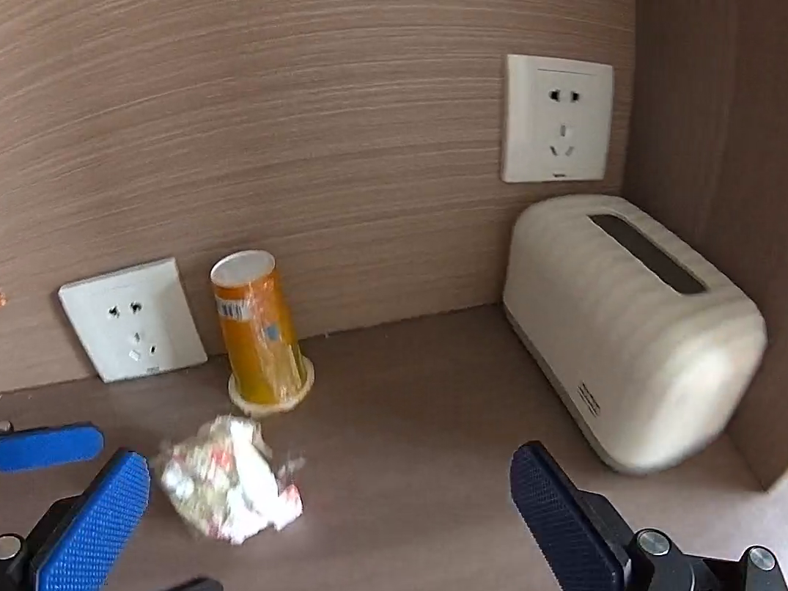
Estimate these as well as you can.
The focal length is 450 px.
[request] Which way, leftward or rightward in the camera's view, must the wall socket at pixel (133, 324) be slid to knock into the ribbed white toaster?
[reply] rightward
[request] If we keep only the pixel columns to the left of the ribbed white toaster's center, is the wall socket's center kept?
[reply] yes
[request] Suppose a radar at the camera lens pinged once. Would the echo off the wall socket arrive after the echo off the ribbed white toaster?
[reply] yes
[request] Suppose the wall socket and the ribbed white toaster were shifted, keeping their distances from the camera, so it looked straight through both. Which would be in front, the wall socket or the ribbed white toaster?
[reply] the ribbed white toaster
